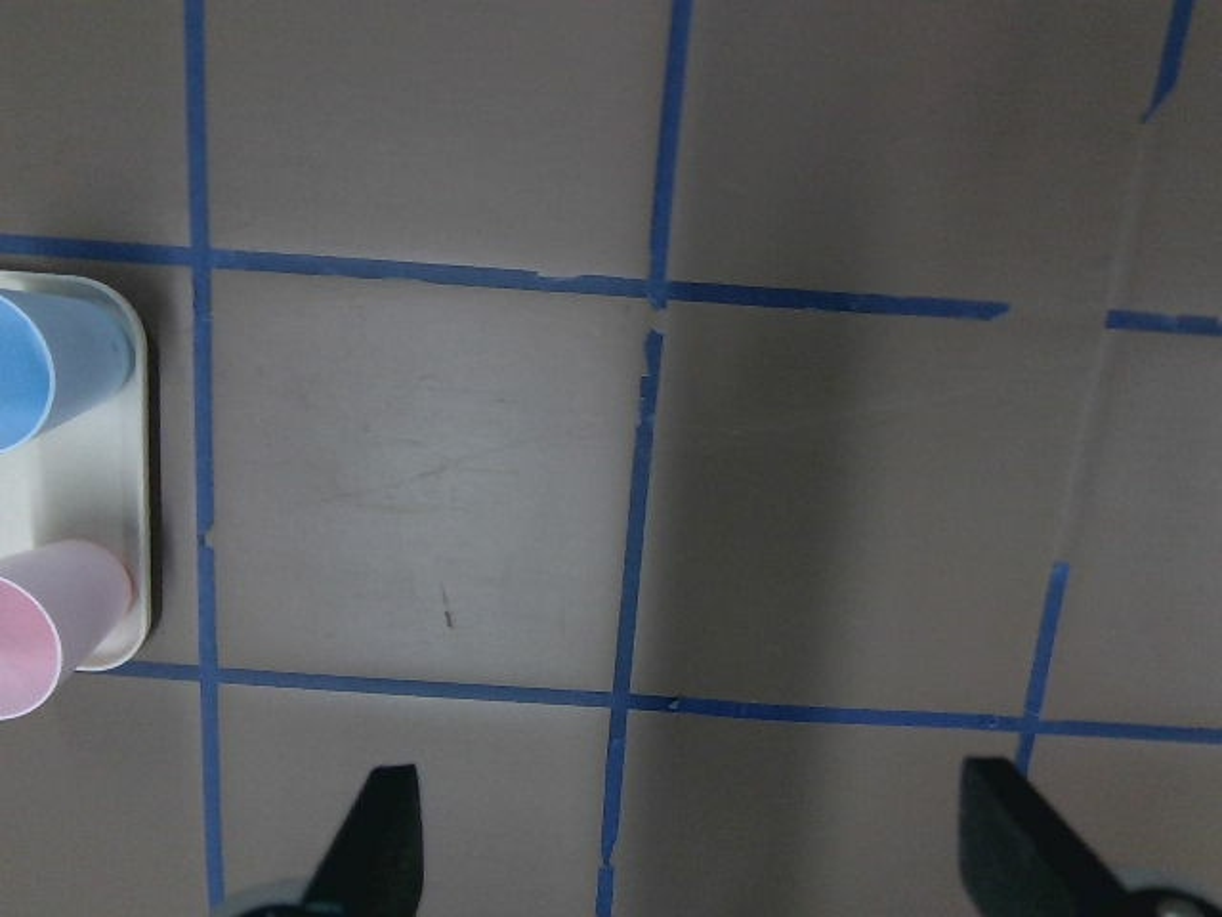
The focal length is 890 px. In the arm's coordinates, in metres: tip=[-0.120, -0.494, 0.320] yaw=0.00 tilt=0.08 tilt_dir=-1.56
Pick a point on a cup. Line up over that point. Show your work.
Cup: at (65, 591)
Going straight down, the gripper lands at: (642, 452)
Offset right in the image ~ -0.290 m
Offset up in the image ~ -0.054 m
Image right, in the arm's axes = (cos(yaw), sin(yaw)) = (cos(0.00), sin(0.00)) = (1.000, 0.000)
Image up, in the arm's axes = (-sin(yaw), cos(yaw)) = (0.000, 1.000)
Move = offset right * image right + offset up * image up = -0.290 * (1.000, 0.000) + (-0.054) * (0.000, 1.000) = (-0.290, -0.054) m
Goal = tip + move = (-0.120, -0.494) + (-0.290, -0.054) = (-0.410, -0.548) m
Length of the move = sqrt((-0.290)**2 + (-0.054)**2) = 0.295 m
Already lined up (within 0.02 m)? 0.295 >= 0.02, so no
